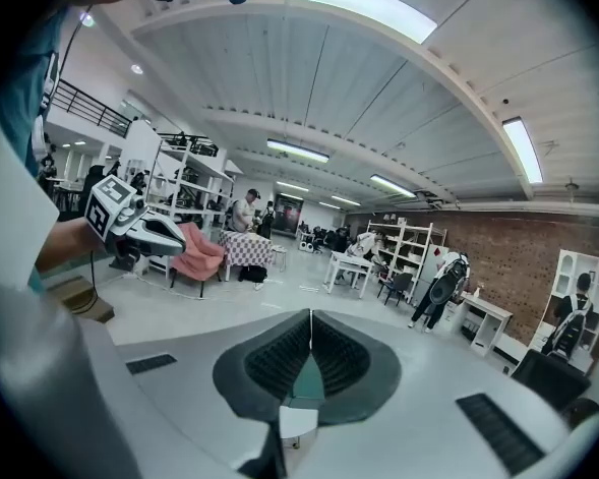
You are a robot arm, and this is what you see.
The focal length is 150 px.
range to the point at (361, 180) (metres) = 4.7
the point at (452, 283) camera distance (metres) = 1.8
depth reading for the point at (368, 147) (metres) = 2.7
